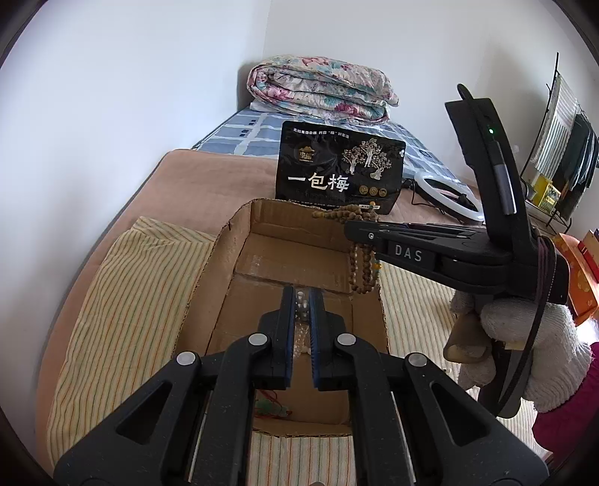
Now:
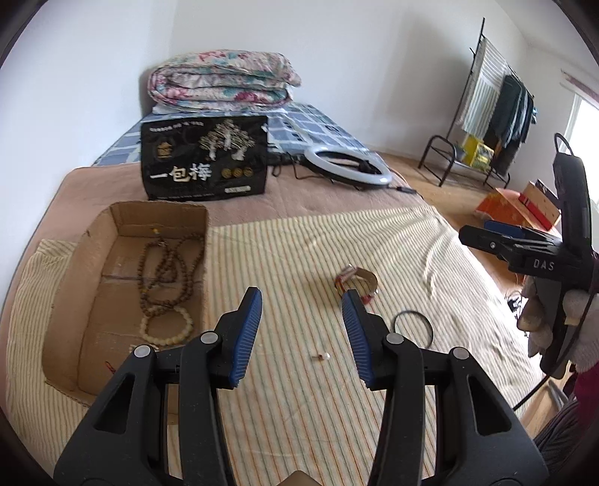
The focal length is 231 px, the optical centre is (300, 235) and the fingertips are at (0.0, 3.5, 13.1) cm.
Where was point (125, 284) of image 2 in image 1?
[266, 286]
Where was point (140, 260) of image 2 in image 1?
[281, 263]
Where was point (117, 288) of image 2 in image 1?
[256, 289]
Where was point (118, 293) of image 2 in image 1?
[257, 295]
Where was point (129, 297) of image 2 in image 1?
[271, 302]
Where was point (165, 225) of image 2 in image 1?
[311, 232]
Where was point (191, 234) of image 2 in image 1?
[337, 246]
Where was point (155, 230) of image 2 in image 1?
[297, 235]
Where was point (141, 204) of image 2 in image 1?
[289, 206]
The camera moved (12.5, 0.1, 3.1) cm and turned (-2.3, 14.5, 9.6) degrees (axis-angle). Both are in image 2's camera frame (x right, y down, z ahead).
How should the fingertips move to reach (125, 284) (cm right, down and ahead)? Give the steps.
Same point in image 1: (266, 286)
Lens distortion: too large to triangulate
Estimated depth ≈ 22.8 cm
Right of the camera ≈ -22.3 cm
Down from the camera ≈ 6.2 cm
Offset = (right, down, depth) - fingertips = (-22.3, 6.2, 22.8) - (0.0, 3.5, 13.1) = (-22.3, 2.7, 9.7) cm
Between the fingers? no
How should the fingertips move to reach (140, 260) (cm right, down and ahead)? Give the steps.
Same point in image 1: (281, 263)
Lens distortion: too large to triangulate
Estimated depth ≈ 25.7 cm
Right of the camera ≈ -21.6 cm
Down from the camera ≈ 3.4 cm
Offset = (right, down, depth) - fingertips = (-21.6, 3.4, 25.7) - (0.0, 3.5, 13.1) = (-21.6, -0.1, 12.6) cm
Between the fingers? no
